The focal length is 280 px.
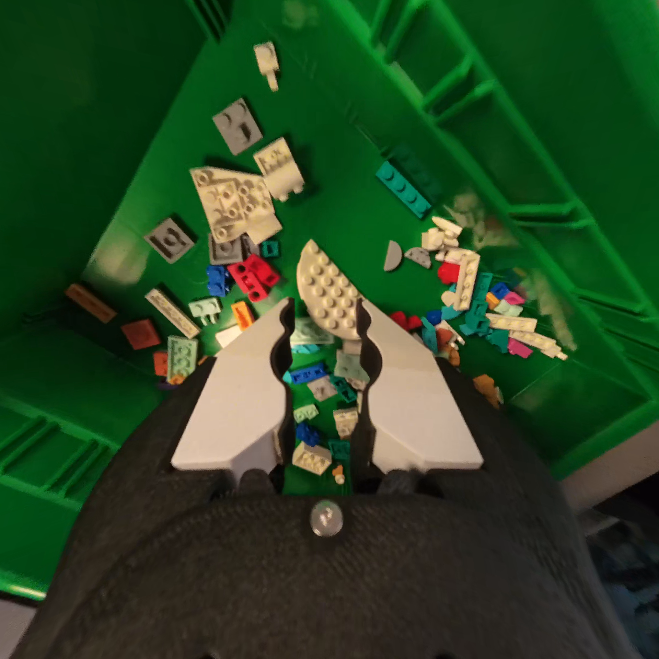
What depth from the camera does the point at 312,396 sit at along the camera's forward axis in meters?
0.188

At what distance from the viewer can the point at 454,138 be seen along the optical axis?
3.50 inches

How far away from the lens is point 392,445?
68 mm

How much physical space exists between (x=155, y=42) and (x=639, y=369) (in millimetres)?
241

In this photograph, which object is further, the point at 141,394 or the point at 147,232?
the point at 141,394

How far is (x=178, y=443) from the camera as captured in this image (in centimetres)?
6.7

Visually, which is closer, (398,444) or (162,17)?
(398,444)

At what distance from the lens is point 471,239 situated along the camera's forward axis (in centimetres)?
14.0

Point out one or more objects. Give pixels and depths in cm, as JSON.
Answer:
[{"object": "blue brick", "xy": [217, 280], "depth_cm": 14.4}, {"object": "tan half-round plate", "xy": [326, 285], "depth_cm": 14.9}, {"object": "tan wedge plate", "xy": [233, 203], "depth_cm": 13.5}, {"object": "red brick", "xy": [251, 278], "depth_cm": 14.6}, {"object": "teal plate", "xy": [403, 189], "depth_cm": 13.6}, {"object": "green bin", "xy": [107, 125], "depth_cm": 10.2}]

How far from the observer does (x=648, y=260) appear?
2.95 inches

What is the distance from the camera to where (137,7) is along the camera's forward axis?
0.084m

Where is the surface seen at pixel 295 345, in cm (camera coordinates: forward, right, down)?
(16.6, -2.1, 0.9)

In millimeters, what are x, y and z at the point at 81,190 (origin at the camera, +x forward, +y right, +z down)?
(112, -101, -56)

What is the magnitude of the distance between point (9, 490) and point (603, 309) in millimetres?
238

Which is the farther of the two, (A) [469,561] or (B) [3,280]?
(B) [3,280]

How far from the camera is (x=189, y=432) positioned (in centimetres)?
6.9

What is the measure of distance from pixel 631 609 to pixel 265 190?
297.1 cm

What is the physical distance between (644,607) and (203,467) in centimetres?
295.2
